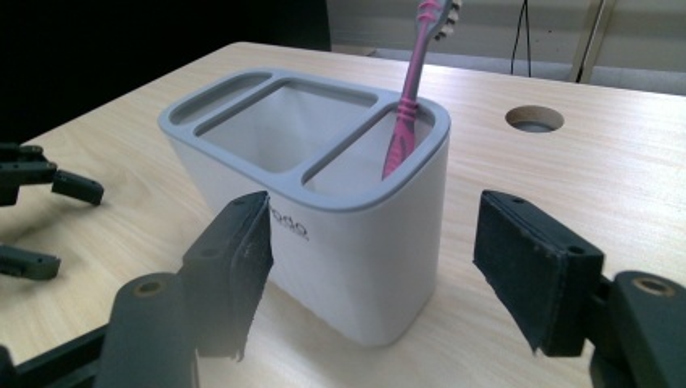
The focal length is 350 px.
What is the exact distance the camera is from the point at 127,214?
31.9cm

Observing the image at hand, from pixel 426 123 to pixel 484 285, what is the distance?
0.114 metres

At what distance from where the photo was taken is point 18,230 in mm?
325

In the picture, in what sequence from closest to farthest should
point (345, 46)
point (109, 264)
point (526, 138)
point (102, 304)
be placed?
point (102, 304) → point (109, 264) → point (526, 138) → point (345, 46)

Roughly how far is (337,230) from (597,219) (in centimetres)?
20.6

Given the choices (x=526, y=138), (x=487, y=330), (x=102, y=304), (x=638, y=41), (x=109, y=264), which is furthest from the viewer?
(x=638, y=41)

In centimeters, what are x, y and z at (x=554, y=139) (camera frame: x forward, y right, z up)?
(30.4, 18.5, 4.8)

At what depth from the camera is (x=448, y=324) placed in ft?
0.642

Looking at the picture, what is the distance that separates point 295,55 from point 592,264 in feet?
1.838

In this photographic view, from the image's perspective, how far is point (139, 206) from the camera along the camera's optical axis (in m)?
0.324

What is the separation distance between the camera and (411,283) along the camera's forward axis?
16.9cm

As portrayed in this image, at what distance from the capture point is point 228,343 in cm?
7.3

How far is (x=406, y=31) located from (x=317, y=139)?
1.515 metres

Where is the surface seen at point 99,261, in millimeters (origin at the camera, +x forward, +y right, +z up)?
(278, -193, -53)

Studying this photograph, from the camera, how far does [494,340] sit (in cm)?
18.6

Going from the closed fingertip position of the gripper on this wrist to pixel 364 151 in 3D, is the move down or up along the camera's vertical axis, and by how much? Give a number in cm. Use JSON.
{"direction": "up", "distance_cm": 3.1}

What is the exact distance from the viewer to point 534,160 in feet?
0.942

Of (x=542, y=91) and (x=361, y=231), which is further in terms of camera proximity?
(x=542, y=91)

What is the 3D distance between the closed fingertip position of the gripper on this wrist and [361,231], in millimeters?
13

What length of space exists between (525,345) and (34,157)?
411 millimetres

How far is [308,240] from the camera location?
139 millimetres

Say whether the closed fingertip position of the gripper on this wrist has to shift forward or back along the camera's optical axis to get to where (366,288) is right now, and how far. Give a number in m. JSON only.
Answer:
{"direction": "forward", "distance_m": 0.039}

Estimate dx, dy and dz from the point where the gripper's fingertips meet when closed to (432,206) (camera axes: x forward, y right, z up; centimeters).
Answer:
(4.0, 3.0, 0.3)

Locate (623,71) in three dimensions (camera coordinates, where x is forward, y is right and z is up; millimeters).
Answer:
(1322, 1071, 467)

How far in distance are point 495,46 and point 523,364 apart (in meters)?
1.472

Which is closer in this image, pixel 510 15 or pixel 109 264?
pixel 109 264

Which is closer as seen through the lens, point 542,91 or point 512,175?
point 512,175
